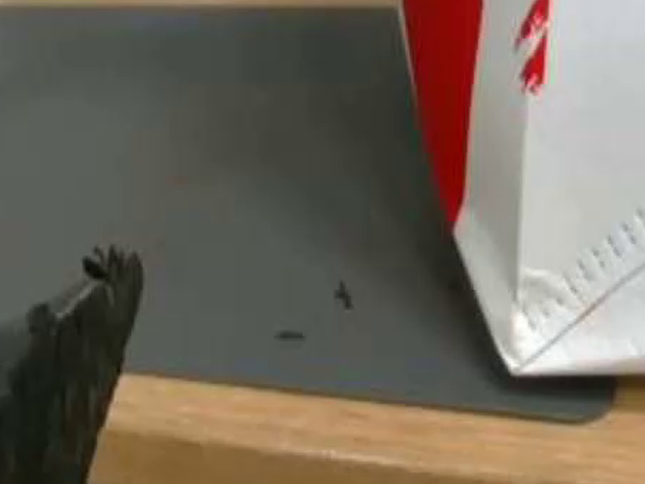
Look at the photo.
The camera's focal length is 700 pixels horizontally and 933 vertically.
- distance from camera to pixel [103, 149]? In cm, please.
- 39.8 centimetres.
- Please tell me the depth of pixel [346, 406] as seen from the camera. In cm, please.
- 22.2 centimetres.
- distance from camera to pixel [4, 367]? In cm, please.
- 9.4 centimetres.
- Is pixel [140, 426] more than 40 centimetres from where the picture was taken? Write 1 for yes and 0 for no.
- 0
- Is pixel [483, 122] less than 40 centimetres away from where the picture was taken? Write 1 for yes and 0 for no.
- 1
